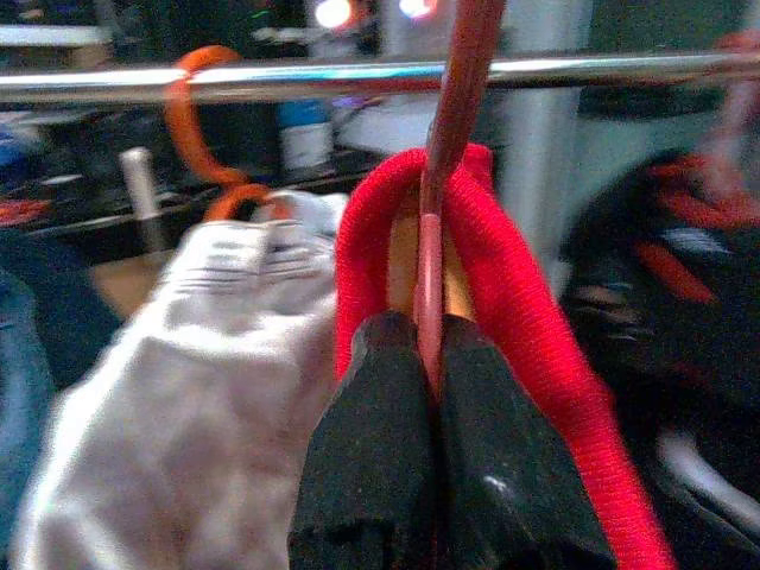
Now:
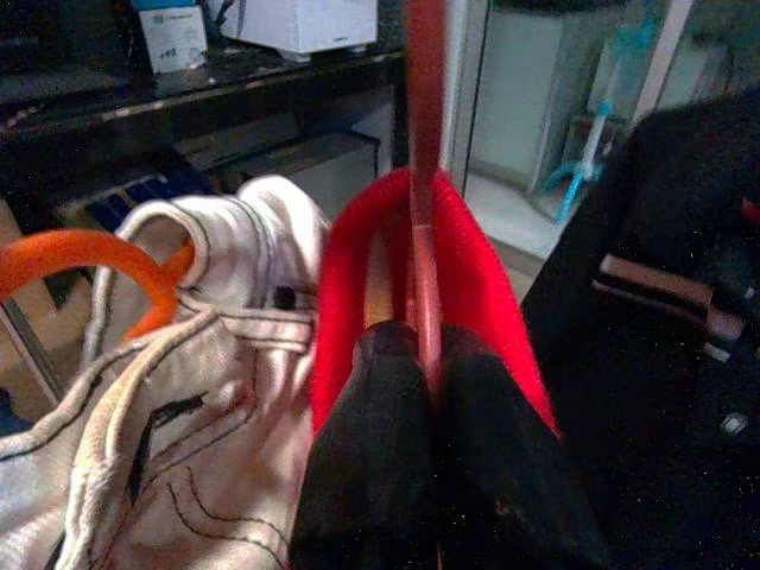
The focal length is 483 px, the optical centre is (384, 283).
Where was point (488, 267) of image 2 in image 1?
moved
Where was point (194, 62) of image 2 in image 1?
[321, 159]
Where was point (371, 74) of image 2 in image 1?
hidden
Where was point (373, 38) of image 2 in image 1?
hidden
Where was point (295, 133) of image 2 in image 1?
hidden
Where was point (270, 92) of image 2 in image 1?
hidden
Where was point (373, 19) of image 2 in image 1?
hidden
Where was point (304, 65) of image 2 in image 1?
hidden
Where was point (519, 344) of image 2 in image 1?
on the gripper
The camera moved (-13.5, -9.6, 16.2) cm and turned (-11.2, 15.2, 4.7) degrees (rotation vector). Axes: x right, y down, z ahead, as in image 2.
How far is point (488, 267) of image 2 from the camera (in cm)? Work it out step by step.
In image 1: it moved, so can't triangulate
Depth by eye ≈ 12.4 cm
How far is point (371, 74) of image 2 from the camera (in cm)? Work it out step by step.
In image 1: hidden, so can't triangulate
Depth by eye ≈ 88.2 cm
